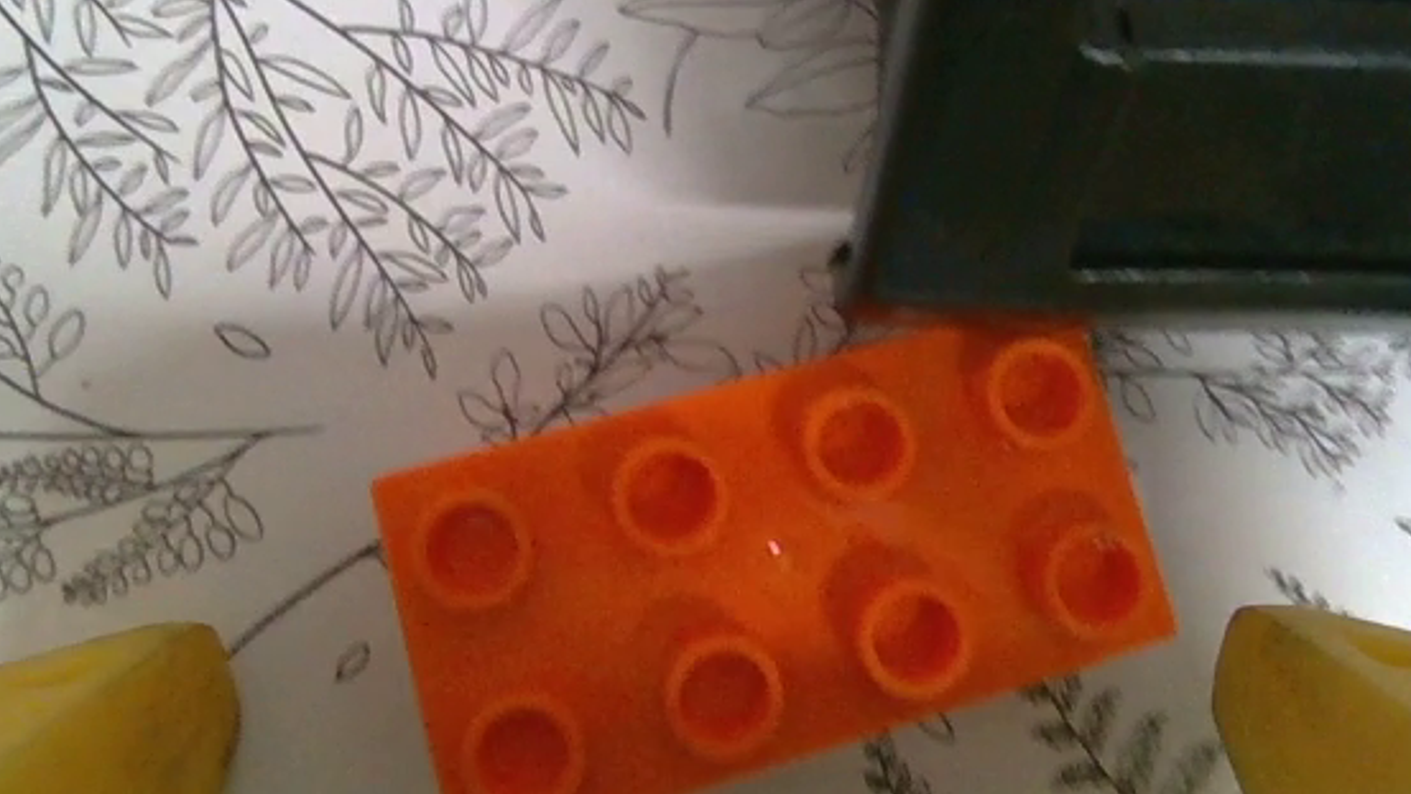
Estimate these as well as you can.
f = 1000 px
Q1. From the image, estimate how long the red-orange lego really is. Give it in metres.
A1. 0.062

Q2. How far back from the lens is the red-orange lego? Give it in metres.
A2. 0.082

Q3. The red-orange lego — how wide is it in reality? Give it in metres.
A3. 0.030

